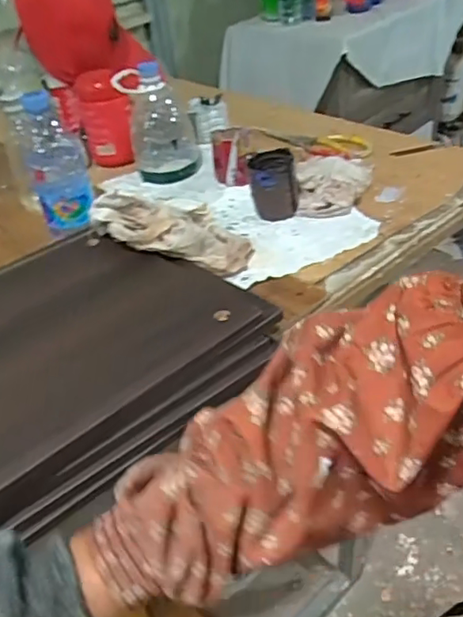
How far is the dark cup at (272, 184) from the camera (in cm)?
77.7
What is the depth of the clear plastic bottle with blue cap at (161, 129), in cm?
88.7
